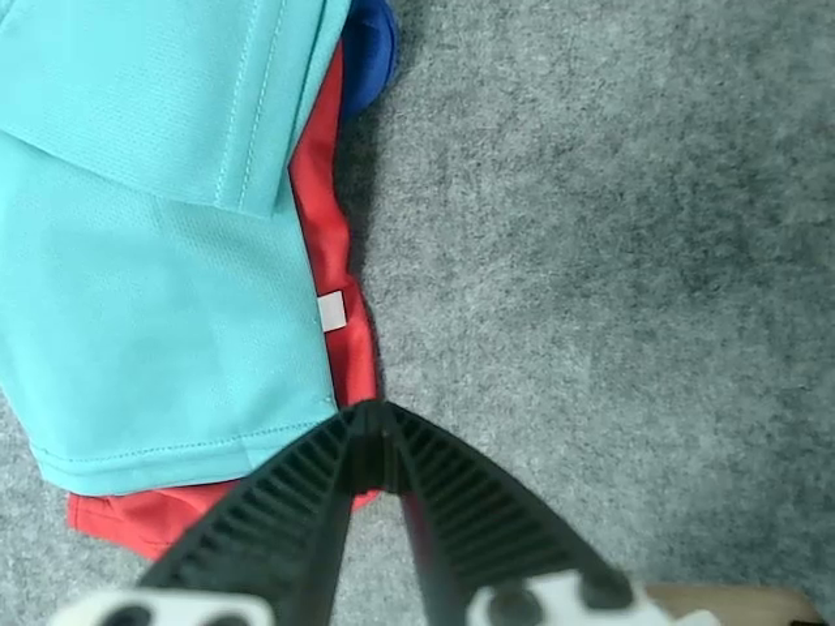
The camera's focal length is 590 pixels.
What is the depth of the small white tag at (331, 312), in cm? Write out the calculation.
Physical span: about 1.3 cm
Edge pixels: (328, 294), (335, 328)
Apparent span = sqrt((335 - 328)^2 + (328 - 294)^2) = 35 px
Distance = focal length * physical span / apparent span = 590 * 1.3 / 35 = 21.9 cm
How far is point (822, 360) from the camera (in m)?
0.190
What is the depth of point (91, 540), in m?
0.268
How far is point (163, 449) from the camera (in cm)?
22.0
